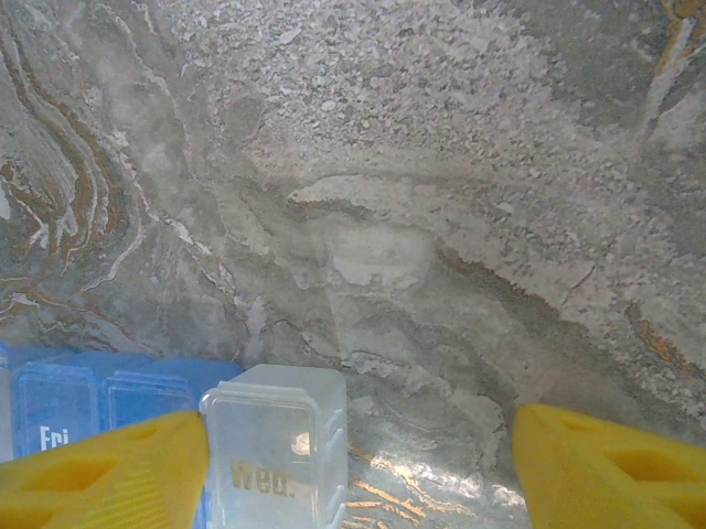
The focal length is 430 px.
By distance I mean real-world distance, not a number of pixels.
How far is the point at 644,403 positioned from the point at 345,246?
74 mm

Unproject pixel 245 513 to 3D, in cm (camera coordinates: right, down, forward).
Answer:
(-2.5, 5.6, 9.6)

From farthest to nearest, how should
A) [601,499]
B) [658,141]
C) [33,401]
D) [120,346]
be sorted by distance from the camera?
[120,346] → [33,401] → [658,141] → [601,499]

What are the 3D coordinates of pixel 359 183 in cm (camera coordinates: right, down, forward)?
(0.1, -2.0, 10.4)

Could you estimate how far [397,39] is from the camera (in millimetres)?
99

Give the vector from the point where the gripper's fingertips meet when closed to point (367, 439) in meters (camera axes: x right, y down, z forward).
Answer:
(0.002, 0.009, 0.015)

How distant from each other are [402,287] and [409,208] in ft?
0.061

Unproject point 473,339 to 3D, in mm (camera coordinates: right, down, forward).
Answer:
(28, 17, 99)

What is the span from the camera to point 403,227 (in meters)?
0.102

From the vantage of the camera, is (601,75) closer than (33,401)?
Yes

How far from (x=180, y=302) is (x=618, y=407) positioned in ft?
0.367

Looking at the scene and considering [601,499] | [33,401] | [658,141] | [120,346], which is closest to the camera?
[601,499]

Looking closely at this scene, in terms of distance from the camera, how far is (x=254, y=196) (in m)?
0.112

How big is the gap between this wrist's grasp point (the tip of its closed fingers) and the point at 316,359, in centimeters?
2.4

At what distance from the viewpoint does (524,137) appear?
0.093m

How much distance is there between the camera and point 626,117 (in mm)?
87

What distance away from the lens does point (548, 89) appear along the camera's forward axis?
3.57 inches

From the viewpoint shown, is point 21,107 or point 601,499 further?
point 21,107

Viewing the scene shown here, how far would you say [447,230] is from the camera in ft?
0.325

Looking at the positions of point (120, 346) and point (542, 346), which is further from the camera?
point (120, 346)

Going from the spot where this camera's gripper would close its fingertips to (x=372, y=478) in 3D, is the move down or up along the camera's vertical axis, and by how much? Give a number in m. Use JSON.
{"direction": "down", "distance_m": 0.019}

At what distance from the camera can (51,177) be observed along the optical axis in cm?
13.1

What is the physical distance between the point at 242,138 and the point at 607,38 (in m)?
0.086

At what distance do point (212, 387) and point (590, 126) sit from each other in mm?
101

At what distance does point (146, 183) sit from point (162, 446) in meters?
0.077

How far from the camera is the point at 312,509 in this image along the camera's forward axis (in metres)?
0.094

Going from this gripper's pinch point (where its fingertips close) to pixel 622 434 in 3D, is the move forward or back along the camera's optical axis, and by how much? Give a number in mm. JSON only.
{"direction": "back", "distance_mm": 19}
